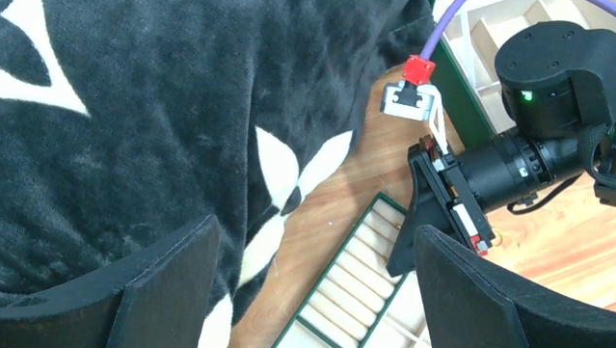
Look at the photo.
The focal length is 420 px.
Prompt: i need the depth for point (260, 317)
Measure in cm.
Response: 40.8

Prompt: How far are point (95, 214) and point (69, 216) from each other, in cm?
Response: 1.3

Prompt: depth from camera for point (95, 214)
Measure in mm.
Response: 244

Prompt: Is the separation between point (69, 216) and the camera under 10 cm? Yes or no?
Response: no

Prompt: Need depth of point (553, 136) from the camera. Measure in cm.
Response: 30.0

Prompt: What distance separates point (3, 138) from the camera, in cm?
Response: 23.5

